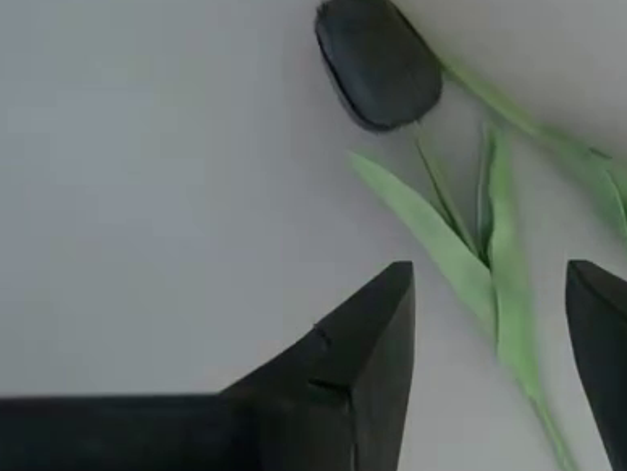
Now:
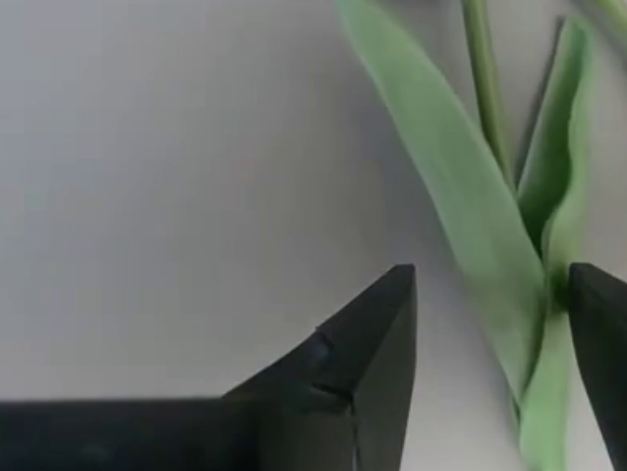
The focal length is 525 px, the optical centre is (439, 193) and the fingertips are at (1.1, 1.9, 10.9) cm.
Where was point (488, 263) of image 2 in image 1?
[463, 278]
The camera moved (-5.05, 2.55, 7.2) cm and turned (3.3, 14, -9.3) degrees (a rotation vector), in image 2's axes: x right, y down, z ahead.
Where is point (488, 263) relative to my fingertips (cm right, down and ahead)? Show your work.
Match in image 1: (463, 278)
Lens distortion: small
Corrected for the turn = (463, 278) rotated by (-3.3, -14, 9.3) degrees = (316, 304)
Disparity in x = 316 − 488 = -172 px
Pixels from centre = 316 − 439 = -123 px
Depth = (focal length × move right − pixels from centre × move ahead) ÷ disparity = (525 × (-5.05) − (-123) × 7.2) ÷ (-172) = (-2651.25 − (-885.6)) ÷ (-172) = -1765.65 ÷ (-172) = 10.3 cm
Right of the camera = (x − centre x) × depth ÷ focal length = (488 − 439) × 10.3 ÷ 525 = 1.0 cm
Down from the camera = (y − centre y) × depth ÷ focal length = (263 − 193) × 10.3 ÷ 525 = 1.4 cm
From the fingertips = (right, down, depth) − fingertips = (1.0, 1.4, 10.3) − (1.1, 1.9, 10.9) = (-0.1, -0.5, -0.6) cm
Between the fingers? yes
